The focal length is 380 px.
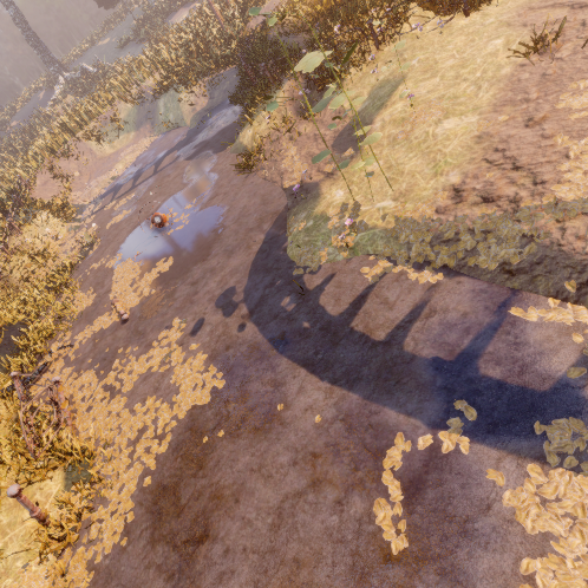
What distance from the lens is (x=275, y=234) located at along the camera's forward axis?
8.13 metres

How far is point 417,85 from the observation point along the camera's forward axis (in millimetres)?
8143

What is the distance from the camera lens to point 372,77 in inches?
374

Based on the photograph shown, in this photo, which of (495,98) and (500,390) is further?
(495,98)

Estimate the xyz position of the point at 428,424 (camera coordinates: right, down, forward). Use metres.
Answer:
(1.45, 1.42, 4.06)

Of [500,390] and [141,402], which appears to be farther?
[141,402]

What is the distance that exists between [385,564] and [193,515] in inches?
99.7

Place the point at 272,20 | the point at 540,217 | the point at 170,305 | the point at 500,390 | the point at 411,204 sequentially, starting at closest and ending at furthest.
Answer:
the point at 500,390 < the point at 540,217 < the point at 272,20 < the point at 411,204 < the point at 170,305

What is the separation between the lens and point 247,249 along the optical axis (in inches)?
327

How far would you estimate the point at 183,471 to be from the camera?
5203mm

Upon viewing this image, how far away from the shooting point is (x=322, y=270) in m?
6.59

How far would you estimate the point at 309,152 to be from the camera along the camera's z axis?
9510mm

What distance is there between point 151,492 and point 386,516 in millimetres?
3433

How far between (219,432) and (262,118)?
10179mm

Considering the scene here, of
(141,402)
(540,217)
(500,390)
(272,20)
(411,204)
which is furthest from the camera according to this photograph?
(141,402)

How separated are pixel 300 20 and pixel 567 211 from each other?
1431 cm

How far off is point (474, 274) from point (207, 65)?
61.7ft

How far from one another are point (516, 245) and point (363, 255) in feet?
7.40

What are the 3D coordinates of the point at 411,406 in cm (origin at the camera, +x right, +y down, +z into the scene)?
(133, 130, 427)

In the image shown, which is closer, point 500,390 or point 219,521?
point 500,390

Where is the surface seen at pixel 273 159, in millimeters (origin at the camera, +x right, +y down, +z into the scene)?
(-567, -3521, 10250)

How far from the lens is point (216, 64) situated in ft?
63.4

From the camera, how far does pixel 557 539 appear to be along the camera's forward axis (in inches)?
118
